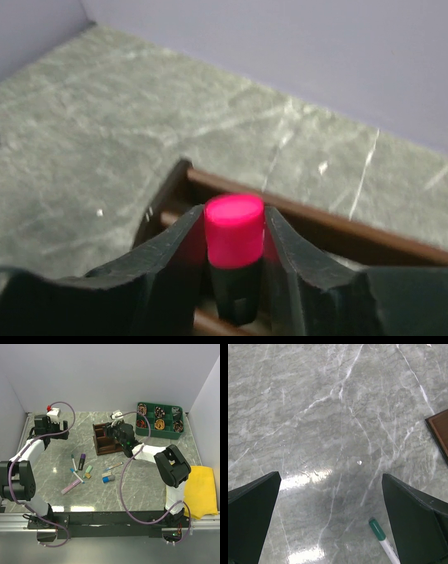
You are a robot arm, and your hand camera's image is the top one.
Question: The pink-black highlighter seen at (x=234, y=251) — how wide is it in reality?
Answer: 2.3 cm.

Question: For my lab report, what is the width of the pink-capped marker seen at (x=234, y=226)?
Answer: 2.3 cm.

Question: What is the longest dimension of the pink-capped marker seen at (x=234, y=226)?
Answer: 6.2 cm.

Question: I'd like the real length of the pink-black highlighter seen at (x=234, y=251), please.
Answer: 6.2 cm.

